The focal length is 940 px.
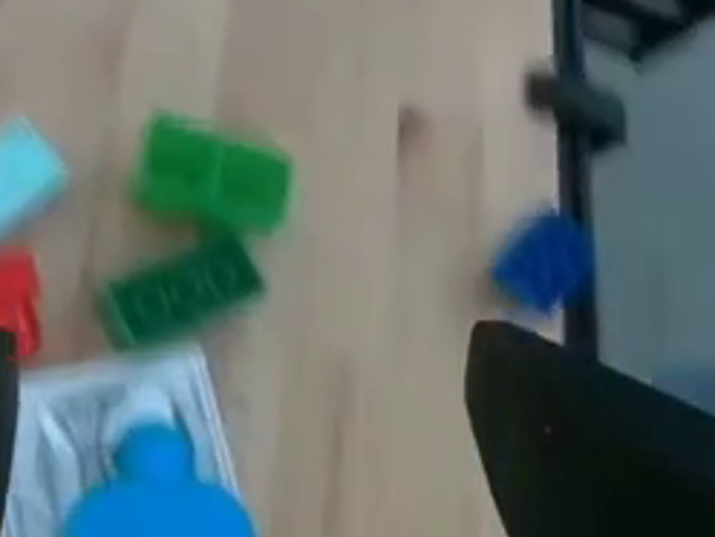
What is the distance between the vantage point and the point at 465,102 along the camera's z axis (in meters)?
0.49

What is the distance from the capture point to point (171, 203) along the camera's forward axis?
1.213ft

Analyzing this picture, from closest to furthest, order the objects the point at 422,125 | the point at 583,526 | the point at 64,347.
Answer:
the point at 583,526 < the point at 64,347 < the point at 422,125

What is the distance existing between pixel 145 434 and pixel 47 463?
0.04 metres

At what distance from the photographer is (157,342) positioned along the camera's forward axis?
0.36 m

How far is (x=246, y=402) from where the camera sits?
1.272ft

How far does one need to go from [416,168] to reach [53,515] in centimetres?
23.9

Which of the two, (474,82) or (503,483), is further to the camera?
(474,82)

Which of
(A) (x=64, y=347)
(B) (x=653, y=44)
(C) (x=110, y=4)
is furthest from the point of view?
(B) (x=653, y=44)

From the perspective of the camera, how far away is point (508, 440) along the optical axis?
0.339 ft

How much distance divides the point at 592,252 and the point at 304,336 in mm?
145

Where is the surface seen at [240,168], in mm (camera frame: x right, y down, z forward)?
(-47, -40, 376)

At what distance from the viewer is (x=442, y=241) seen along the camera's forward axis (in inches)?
18.08

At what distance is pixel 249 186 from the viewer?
0.38 m

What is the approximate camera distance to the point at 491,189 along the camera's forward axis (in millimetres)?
483

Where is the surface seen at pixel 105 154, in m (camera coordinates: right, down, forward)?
(-0.109, -0.049, 0.393)

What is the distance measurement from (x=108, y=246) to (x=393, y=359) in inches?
5.30

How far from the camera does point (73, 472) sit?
32.9 cm

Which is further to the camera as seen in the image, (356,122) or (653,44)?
(653,44)

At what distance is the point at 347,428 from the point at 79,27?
213mm

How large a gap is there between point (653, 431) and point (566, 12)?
1.639 ft

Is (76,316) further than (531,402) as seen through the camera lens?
Yes

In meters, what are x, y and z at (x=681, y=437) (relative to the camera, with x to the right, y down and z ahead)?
(0.025, 0.013, 0.083)
